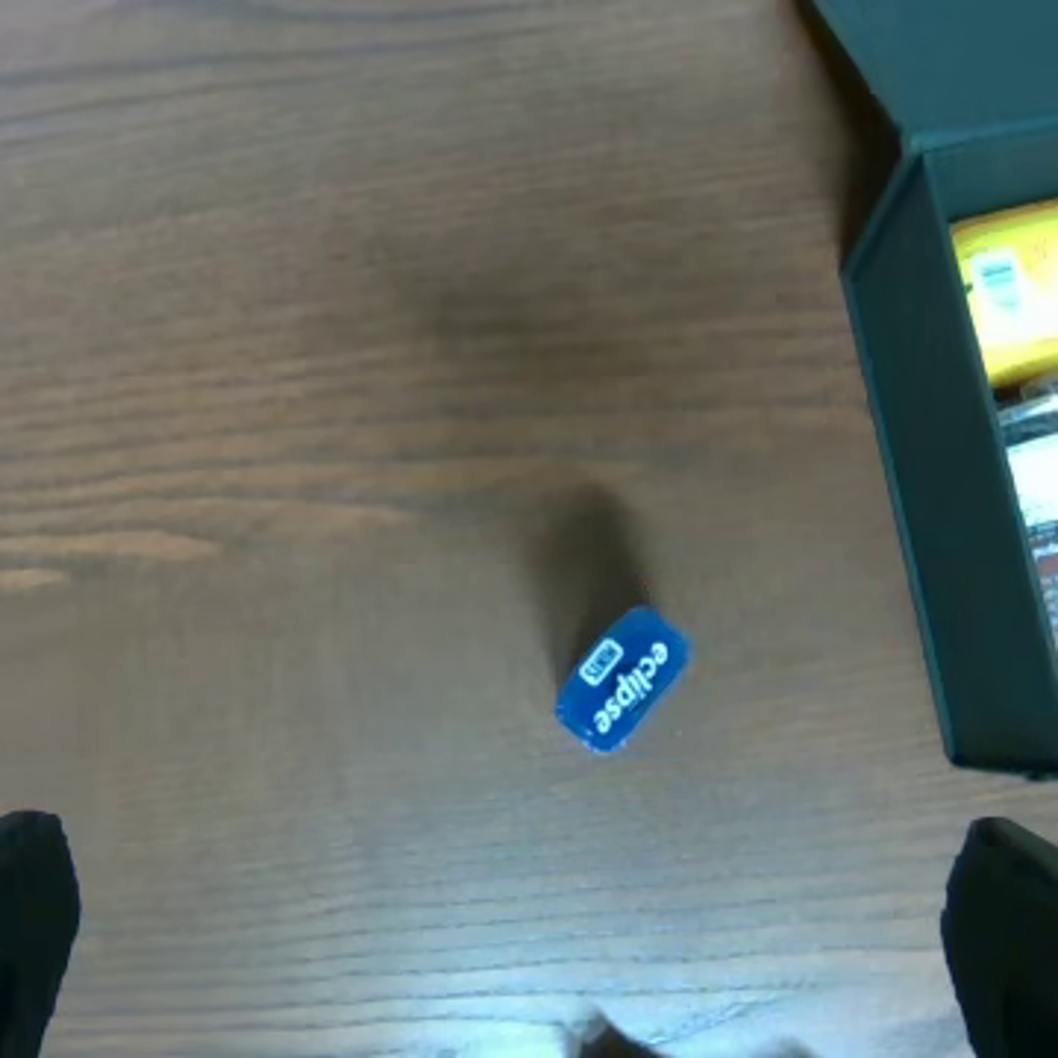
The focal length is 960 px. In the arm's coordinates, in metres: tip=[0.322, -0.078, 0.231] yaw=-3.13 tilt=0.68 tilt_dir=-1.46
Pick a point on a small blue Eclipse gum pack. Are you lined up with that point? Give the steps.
Small blue Eclipse gum pack: at (627, 674)
Spot straight below the gripper: (549, 782)
Gap right in the image ~ 0.022 m
Gap up in the image ~ 0.032 m
Image right, in the arm's axes = (cos(yaw), sin(yaw)) = (cos(-3.13), sin(-3.13)) = (-1.000, -0.012)
Image up, in the arm's axes = (-sin(yaw), cos(yaw)) = (0.012, -1.000)
Move = gap right * image right + gap up * image up = 0.022 * (-1.000, -0.012) + 0.032 * (0.012, -1.000) = (-0.022, -0.032) m
Goal = tip + move = (0.322, -0.078) + (-0.022, -0.032) = (0.300, -0.110) m
Distance to move = sqrt((-0.022)**2 + (-0.032)**2) = 0.039 m
Lined up (within 0.02 m)? 0.039 >= 0.02, so no
